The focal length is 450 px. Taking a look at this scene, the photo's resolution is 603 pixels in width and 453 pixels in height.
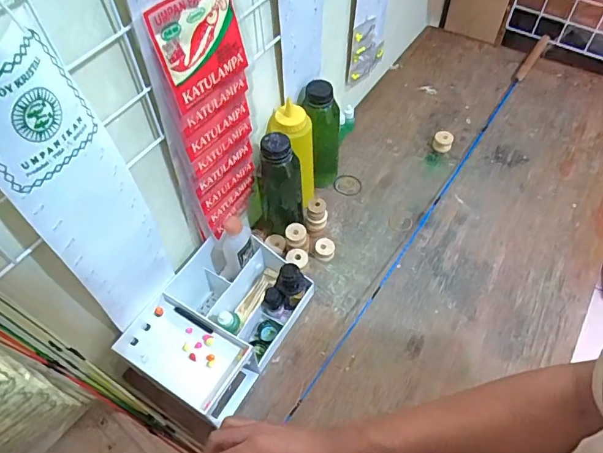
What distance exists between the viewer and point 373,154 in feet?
2.71

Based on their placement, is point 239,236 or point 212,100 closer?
point 212,100

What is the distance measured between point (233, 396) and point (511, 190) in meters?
0.56

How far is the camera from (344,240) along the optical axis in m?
0.73

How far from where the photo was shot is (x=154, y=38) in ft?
1.25

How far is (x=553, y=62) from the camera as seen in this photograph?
97.5cm

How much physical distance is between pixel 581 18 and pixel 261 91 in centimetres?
81.8

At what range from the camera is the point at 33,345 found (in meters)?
0.40

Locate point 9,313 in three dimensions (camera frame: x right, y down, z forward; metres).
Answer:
(-0.244, 0.072, 0.376)

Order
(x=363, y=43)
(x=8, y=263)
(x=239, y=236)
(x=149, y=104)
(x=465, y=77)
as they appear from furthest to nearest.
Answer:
(x=465, y=77)
(x=363, y=43)
(x=239, y=236)
(x=149, y=104)
(x=8, y=263)

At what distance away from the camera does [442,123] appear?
89.4 centimetres

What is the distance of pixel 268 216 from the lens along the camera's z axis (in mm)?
705

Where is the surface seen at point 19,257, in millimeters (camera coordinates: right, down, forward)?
(-240, 26, 382)

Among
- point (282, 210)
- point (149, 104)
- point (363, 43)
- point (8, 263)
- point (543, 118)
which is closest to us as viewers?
point (8, 263)

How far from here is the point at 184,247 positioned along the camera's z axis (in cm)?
60.9

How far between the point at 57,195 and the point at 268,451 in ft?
0.95

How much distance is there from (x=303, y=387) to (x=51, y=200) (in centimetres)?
39.9

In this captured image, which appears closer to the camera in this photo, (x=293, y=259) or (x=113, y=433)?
(x=113, y=433)

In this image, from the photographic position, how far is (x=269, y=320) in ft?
2.09

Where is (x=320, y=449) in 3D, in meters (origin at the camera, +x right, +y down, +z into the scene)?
(0.017, 0.208, 0.420)

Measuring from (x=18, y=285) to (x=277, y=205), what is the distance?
361mm

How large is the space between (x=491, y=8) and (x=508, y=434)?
96.5 centimetres

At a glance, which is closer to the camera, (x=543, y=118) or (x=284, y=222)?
(x=284, y=222)
